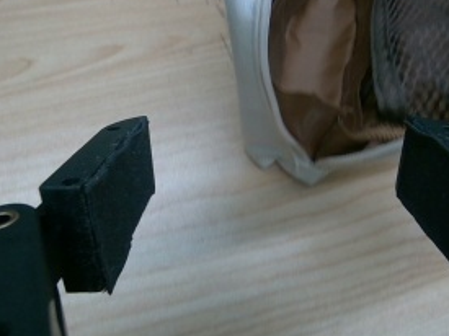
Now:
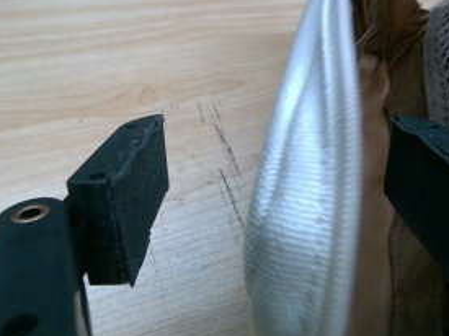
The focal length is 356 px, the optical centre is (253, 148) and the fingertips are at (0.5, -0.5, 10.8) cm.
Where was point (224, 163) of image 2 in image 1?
[224, 30]
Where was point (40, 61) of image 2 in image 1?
out of view
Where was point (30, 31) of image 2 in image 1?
out of view
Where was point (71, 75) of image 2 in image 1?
out of view
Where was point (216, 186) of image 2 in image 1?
[216, 44]
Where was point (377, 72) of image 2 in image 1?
out of view
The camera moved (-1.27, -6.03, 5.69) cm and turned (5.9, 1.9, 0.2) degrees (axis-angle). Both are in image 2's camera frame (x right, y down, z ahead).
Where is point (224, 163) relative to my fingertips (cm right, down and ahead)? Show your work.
Match in image 1: (224, 30)
Lens distortion: small
Corrected for the turn = (224, 30) rotated by (-5.9, -1.9, -0.2) degrees = (213, 69)
Parallax in y = 69 - 163 = -94 px
Pixels from centre = 69 - 148 = -79 px
Depth = (focal length × move down - pixels from centre × move ahead) / parallax = (356 × (-6.03) - (-79) × 5.69) / (-94) = (-2146.68 - (-449.51)) / (-94) = -1697.17 / (-94) = 18.1 cm
Right of the camera = (x - centre x) × depth / focal length = (224 - 253) × 18.1 / 356 = -1.5 cm
Down from the camera = (y - centre y) × depth / focal length = (163 - 148) × 18.1 / 356 = 0.8 cm
From the fingertips = (right, down, depth) - fingertips = (-1.5, 0.8, 18.1) - (0.5, -0.5, 10.8) = (-2.0, 1.3, 7.3) cm
Would the fingertips close on that exact spot? no
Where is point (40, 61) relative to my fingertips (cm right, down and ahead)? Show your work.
Match in image 1: out of view, so can't triangulate
Depth ≈ 20.8 cm
Right of the camera ≈ -12.6 cm
Down from the camera ≈ -5.2 cm
From the fingertips = (right, down, depth) - fingertips = (-12.6, -5.2, 20.8) - (0.5, -0.5, 10.8) = (-13.1, -4.7, 10.0) cm
Would the fingertips close on that exact spot? no
